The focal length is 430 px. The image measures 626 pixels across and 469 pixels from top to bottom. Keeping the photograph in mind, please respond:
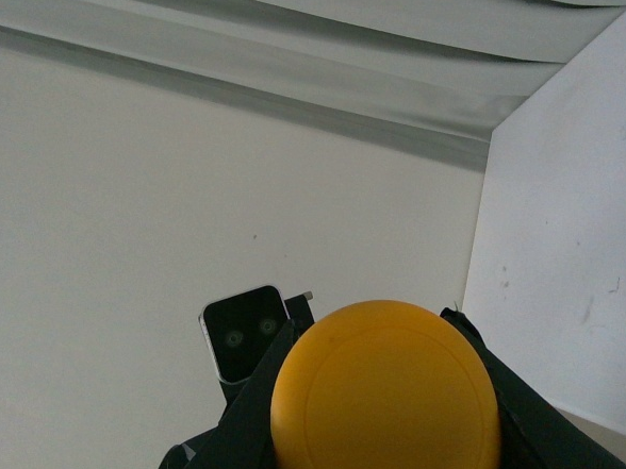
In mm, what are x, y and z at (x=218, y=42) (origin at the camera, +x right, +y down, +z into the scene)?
(-143, -293, 641)

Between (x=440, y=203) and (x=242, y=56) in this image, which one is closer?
(x=242, y=56)

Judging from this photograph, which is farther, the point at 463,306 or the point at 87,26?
the point at 463,306

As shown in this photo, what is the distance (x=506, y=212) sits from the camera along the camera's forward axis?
70.1 cm

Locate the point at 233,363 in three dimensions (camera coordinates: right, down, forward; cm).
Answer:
(-3.8, 6.2, 20.3)

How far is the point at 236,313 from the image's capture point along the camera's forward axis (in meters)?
0.213

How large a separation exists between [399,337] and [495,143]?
32.69 inches

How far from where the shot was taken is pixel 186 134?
2.607 ft

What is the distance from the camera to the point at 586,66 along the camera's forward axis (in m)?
0.552

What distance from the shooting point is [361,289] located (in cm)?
79.2

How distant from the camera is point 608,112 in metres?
0.489

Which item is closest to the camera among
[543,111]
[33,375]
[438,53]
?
[438,53]

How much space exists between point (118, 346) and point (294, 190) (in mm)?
424

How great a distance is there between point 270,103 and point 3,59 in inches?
19.77

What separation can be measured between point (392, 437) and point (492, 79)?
696 millimetres

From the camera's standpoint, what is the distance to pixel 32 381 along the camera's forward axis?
75.1 cm

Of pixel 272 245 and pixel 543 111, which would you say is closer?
pixel 543 111

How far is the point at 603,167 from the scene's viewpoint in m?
0.478

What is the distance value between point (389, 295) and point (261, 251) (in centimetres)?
25.2

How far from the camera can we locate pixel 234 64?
70.2 cm

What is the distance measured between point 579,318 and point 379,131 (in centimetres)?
49.1

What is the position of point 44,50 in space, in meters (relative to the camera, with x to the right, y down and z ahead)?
(-0.505, -0.346, 0.792)

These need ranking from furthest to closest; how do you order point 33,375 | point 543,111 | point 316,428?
1. point 33,375
2. point 543,111
3. point 316,428
